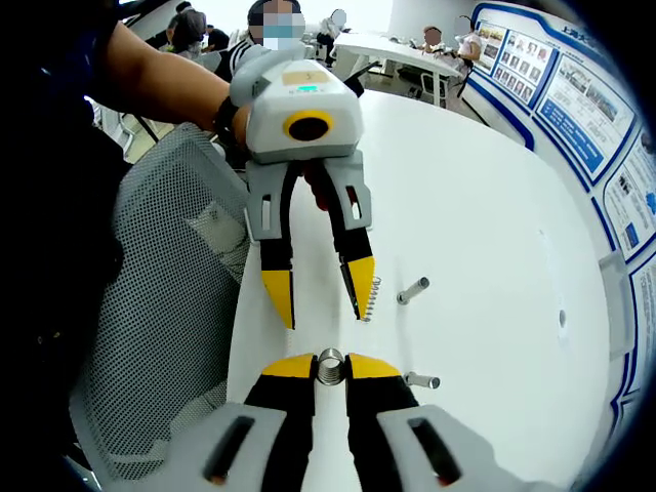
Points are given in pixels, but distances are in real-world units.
Operator: How far off is the spot at pixel (258,410) from the spot at pixel (200,130)?
Robot: It's about 0.270 m.
Operator: Work out which of the spot at pixel (322,308) and the spot at pixel (258,410) is closer to the camera.
Robot: Looks like the spot at pixel (258,410).
Operator: How far is the spot at pixel (200,130) from where the picture was taken?
Robot: Roughly 0.189 m.
Operator: What depth does the camera see the spot at pixel (352,84) at?
Robot: That's 0.448 m.
